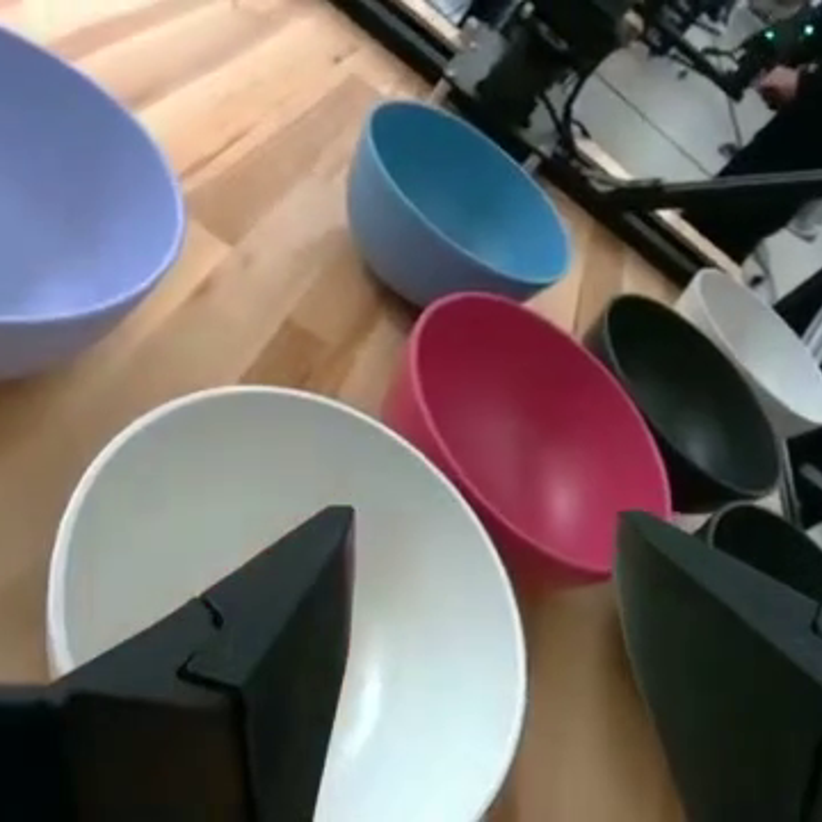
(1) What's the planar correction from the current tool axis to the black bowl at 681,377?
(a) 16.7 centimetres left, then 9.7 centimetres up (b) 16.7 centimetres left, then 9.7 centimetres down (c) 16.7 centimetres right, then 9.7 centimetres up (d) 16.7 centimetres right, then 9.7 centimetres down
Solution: d
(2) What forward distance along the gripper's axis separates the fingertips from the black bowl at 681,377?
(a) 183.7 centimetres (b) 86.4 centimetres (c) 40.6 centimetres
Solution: c
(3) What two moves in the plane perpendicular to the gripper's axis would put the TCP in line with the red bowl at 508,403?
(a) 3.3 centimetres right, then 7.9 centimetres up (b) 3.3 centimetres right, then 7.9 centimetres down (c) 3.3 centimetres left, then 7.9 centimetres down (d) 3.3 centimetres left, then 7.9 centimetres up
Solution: b
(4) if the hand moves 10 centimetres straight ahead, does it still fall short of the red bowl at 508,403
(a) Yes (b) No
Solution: a
